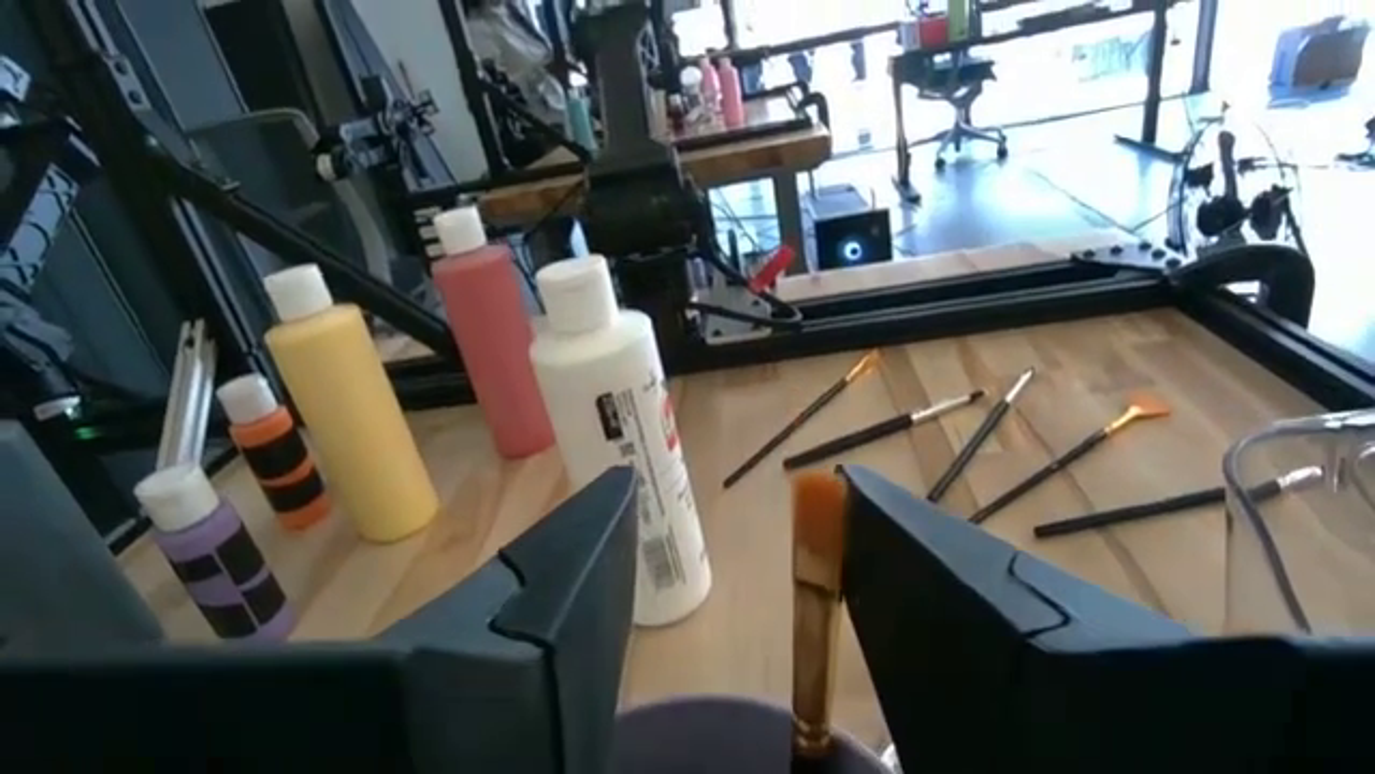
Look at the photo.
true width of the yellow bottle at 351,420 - 2 in.
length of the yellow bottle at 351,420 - 7 in.
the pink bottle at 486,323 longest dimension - 7 in.
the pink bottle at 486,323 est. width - 2 in.
